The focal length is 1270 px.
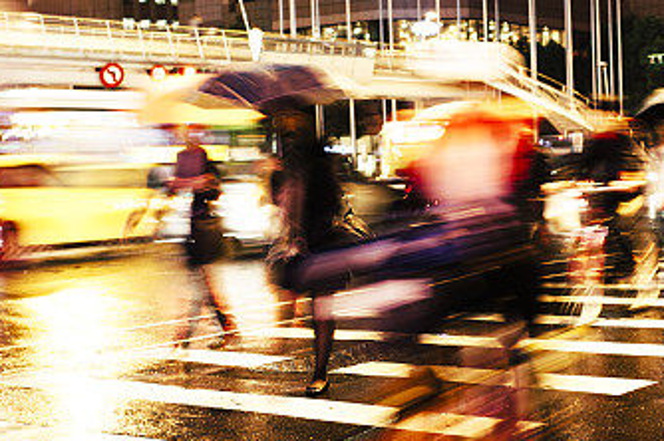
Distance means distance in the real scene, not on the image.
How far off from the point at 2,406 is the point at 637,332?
17.5ft

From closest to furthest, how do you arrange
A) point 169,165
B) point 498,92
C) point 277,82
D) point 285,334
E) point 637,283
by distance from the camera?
point 498,92 → point 277,82 → point 285,334 → point 637,283 → point 169,165

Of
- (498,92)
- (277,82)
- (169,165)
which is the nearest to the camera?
(498,92)

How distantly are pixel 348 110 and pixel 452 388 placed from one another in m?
73.4

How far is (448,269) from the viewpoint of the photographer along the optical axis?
611 centimetres

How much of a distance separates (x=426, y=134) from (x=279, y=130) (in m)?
19.2

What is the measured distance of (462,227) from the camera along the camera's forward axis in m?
6.16

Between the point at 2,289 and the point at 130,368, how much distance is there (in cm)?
937

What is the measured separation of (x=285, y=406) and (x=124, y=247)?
17.3 m

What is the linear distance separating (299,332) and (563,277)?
4508 millimetres

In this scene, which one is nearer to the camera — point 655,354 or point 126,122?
point 655,354

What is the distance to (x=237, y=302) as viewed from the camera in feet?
50.2

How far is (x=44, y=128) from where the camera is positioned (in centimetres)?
2494

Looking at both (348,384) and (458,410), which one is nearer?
(458,410)

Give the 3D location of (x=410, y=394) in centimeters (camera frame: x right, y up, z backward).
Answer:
(39, -87, -635)

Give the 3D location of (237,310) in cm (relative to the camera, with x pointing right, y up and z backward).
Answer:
(-104, -101, -1441)

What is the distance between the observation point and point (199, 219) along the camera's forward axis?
11923mm

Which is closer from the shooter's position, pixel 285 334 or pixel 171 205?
pixel 285 334

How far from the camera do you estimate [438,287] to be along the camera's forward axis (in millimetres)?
6106

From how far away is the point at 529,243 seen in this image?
21.3ft

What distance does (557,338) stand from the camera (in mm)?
10740

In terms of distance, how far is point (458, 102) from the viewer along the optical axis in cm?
692

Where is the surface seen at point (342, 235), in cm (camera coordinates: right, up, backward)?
(8, -10, -846)
